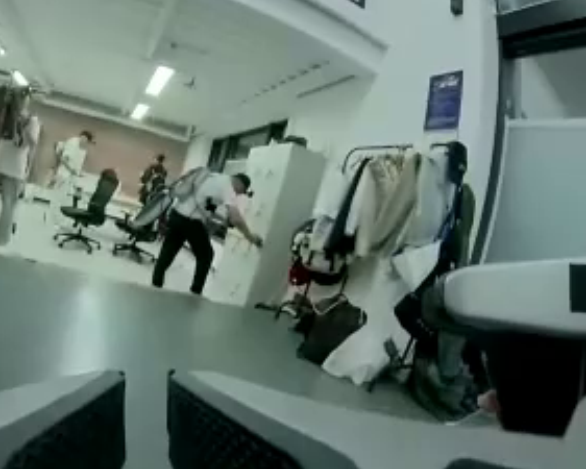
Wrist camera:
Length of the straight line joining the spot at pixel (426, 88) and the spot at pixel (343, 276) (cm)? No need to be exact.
~160 cm.

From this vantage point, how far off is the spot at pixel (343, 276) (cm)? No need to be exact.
~273 cm.

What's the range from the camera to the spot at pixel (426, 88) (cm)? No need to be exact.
~249 cm.

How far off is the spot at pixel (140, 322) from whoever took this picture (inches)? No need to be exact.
~62 in.

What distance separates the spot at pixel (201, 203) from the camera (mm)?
~2755 mm.

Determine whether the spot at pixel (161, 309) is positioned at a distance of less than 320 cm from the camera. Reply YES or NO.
YES.

